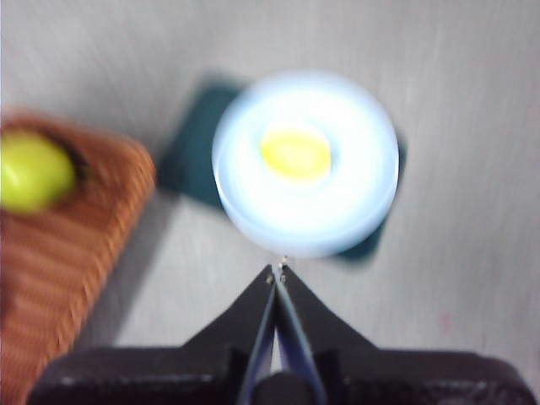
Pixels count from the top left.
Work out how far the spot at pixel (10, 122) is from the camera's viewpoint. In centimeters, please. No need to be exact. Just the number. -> 39
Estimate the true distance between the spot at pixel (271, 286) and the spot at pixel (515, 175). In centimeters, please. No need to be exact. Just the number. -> 42
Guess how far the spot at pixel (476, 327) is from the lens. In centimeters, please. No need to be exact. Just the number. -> 37
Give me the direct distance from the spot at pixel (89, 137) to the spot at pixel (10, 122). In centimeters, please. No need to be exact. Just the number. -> 9
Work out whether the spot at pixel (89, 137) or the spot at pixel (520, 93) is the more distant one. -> spot at pixel (520, 93)
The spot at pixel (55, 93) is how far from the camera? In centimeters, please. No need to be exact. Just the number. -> 50
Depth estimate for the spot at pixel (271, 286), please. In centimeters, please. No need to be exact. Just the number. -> 11
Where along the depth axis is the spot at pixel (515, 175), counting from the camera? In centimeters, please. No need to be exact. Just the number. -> 43
